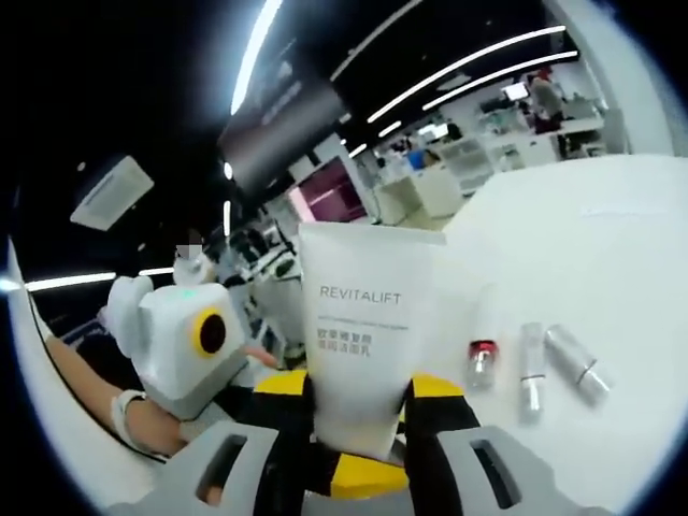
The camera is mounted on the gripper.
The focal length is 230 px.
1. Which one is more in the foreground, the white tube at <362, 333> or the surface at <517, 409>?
the white tube at <362, 333>
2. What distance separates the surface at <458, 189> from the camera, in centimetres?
about 189.1 centimetres
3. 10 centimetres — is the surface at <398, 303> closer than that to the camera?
yep
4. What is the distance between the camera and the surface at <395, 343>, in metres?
about 0.071 metres
